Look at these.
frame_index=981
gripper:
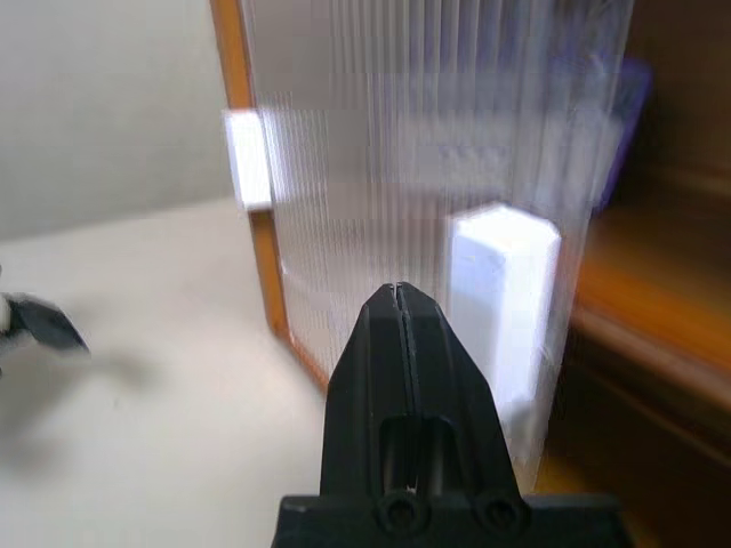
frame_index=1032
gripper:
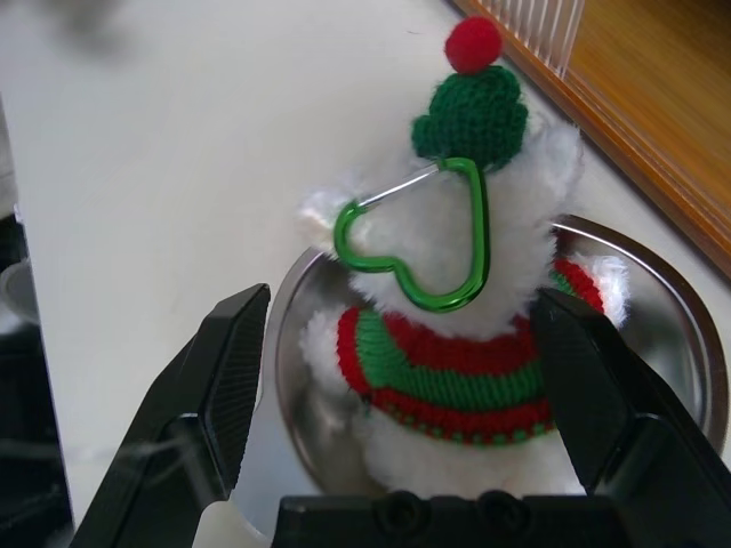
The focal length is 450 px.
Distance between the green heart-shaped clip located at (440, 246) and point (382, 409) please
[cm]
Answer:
roughly 7.2 cm
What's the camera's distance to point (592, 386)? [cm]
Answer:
roughly 7.8 cm
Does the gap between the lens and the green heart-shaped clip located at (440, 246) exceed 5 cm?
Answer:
yes
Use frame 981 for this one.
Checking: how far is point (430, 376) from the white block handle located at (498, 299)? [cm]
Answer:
roughly 3.5 cm
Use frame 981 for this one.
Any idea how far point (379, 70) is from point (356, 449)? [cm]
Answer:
roughly 13.5 cm
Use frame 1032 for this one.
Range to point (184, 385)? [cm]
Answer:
roughly 7.2 cm
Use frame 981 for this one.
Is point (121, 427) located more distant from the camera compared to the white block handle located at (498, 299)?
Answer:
yes
